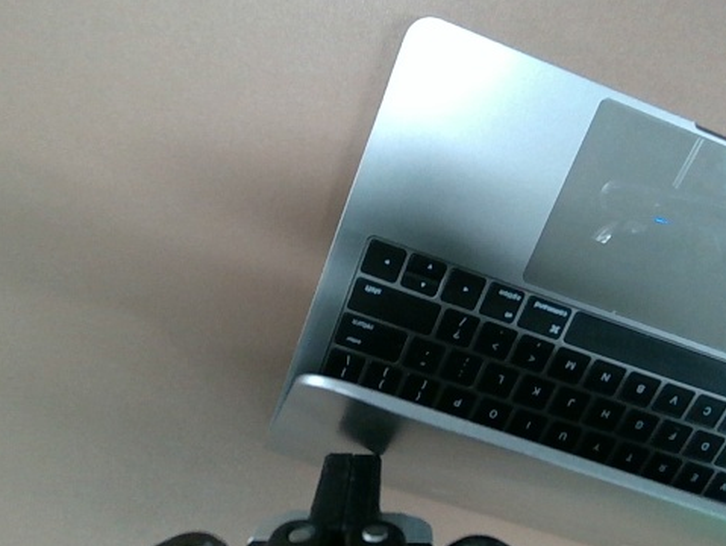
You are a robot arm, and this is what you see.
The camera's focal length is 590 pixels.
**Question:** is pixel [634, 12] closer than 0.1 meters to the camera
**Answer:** no

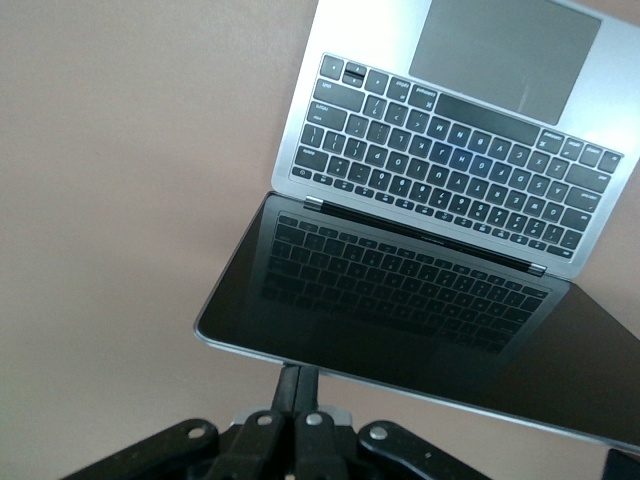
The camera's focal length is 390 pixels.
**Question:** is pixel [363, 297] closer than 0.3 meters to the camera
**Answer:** yes

